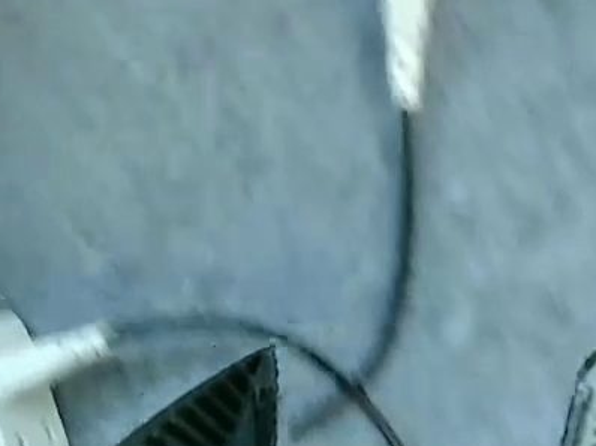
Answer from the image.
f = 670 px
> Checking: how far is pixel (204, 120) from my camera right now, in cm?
Its depth is about 20.1 centimetres.
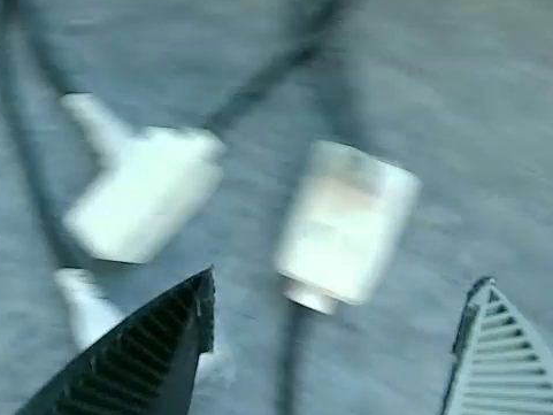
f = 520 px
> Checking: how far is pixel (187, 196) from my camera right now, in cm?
Its depth is about 17.9 centimetres.
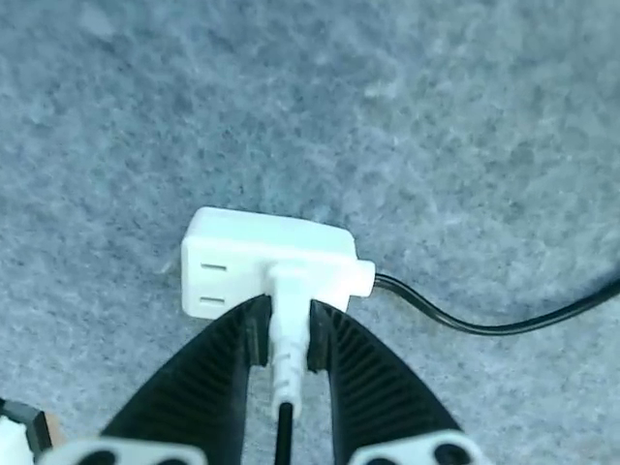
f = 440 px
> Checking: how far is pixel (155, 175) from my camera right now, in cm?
Its depth is about 14.7 centimetres.
